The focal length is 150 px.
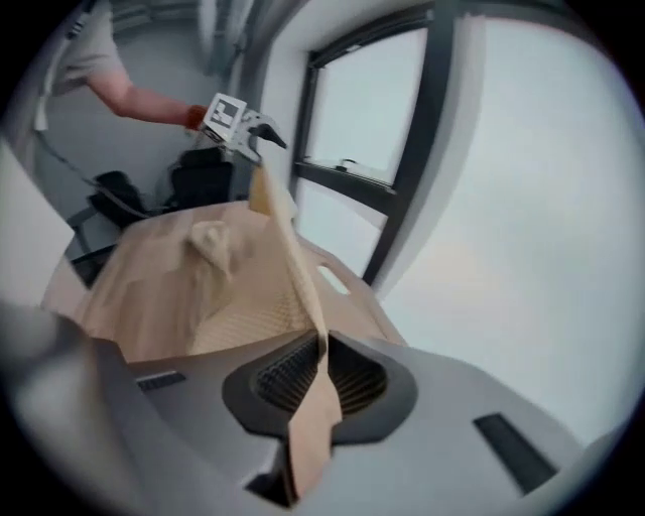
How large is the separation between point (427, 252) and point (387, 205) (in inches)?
9.35

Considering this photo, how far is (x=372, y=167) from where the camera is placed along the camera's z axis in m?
0.64

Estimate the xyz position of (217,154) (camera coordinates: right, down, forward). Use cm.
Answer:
(-83.8, -80.3, 92.8)

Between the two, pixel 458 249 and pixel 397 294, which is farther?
pixel 397 294

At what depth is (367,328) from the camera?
275 mm

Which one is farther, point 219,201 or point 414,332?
point 219,201

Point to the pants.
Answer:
(252, 317)

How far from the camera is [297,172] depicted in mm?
1072

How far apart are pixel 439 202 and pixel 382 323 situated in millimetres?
452

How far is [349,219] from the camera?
0.79 meters

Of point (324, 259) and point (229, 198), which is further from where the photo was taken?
point (229, 198)

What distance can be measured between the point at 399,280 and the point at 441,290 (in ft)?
0.63

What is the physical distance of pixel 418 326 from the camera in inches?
22.55

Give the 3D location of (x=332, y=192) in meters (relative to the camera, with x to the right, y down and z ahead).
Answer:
(0.057, -0.368, 0.852)

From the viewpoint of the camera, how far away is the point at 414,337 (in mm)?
595

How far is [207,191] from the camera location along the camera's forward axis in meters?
0.98

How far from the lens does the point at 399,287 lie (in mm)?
641

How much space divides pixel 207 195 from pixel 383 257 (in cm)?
133.3
